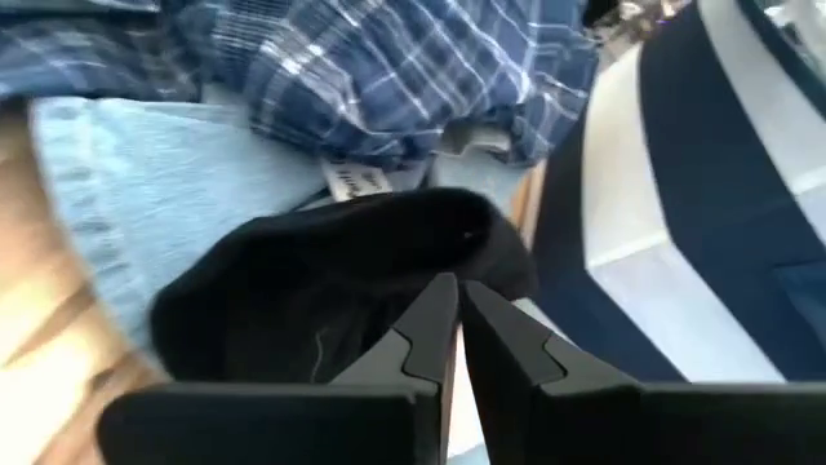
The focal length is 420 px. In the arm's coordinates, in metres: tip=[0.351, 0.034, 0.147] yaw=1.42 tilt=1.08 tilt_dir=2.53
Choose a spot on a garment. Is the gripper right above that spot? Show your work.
Garment: at (293, 295)
Going straight down, the gripper lands at: (308, 364)
Offset right in the image ≈ -0.014 m
Offset up in the image ≈ 0.022 m
Image right, in the arm's axes = (cos(yaw), sin(yaw)) = (cos(1.42), sin(1.42)) = (0.150, 0.989)
Image up, in the arm's axes = (-sin(yaw), cos(yaw)) = (-0.989, 0.150)
Move = offset right · image right + offset up · image up = -0.014 · (0.150, 0.989) + 0.022 · (-0.989, 0.150) = (-0.024, -0.011) m
Goal = tip + move = (0.351, 0.034) + (-0.024, -0.011) = (0.327, 0.023) m
Distance to move = √((-0.024)² + (-0.011)²) = 0.026 m
Lined up (within 0.02 m)? 0.026 ≥ 0.02, so no
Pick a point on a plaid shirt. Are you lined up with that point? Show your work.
Plaid shirt: at (356, 72)
Going straight down, the gripper lands at: (308, 364)
Offset right in the image ≈ -0.022 m (measured in the arm's xy plane; from this camera angle, the point appears right of the landing spot)
Offset up in the image ≈ 0.101 m
Image right, in the arm's axes = (cos(yaw), sin(yaw)) = (cos(1.42), sin(1.42)) = (0.150, 0.989)
Image up, in the arm's axes = (-sin(yaw), cos(yaw)) = (-0.989, 0.150)
Move = offset right · image right + offset up · image up = -0.022 · (0.150, 0.989) + 0.101 · (-0.989, 0.150) = (-0.103, -0.007) m
Goal = tip + move = (0.351, 0.034) + (-0.103, -0.007) = (0.248, 0.027) m
Distance to move = √((-0.103)² + (-0.007)²) = 0.103 m
Lined up (within 0.02 m)? 0.103 ≥ 0.02, so no
